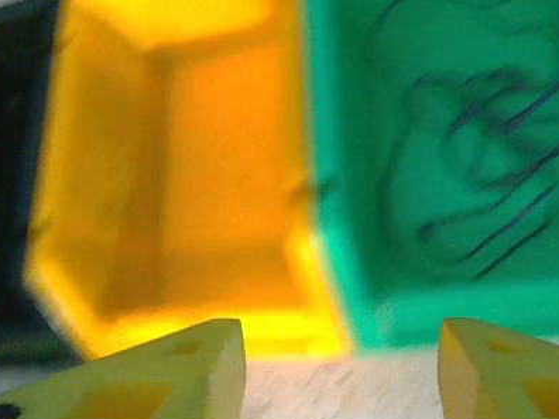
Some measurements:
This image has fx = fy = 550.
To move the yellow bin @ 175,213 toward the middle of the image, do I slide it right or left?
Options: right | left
right
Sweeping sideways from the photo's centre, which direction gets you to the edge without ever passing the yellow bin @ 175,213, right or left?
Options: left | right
right
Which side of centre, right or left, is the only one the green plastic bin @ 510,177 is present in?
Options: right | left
right
